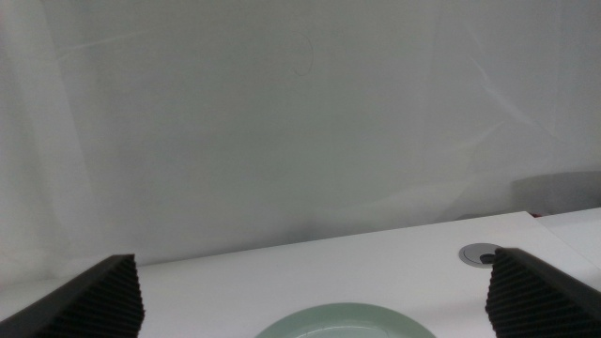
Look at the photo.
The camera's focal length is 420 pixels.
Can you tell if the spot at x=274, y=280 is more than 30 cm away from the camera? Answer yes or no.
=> Yes.
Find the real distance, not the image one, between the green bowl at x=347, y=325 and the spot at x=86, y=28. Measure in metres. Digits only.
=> 0.455
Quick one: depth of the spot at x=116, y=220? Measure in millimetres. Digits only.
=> 595
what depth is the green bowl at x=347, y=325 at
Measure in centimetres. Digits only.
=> 41.4
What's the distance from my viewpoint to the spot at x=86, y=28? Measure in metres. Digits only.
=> 0.518
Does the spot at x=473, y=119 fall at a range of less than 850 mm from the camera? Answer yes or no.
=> Yes.
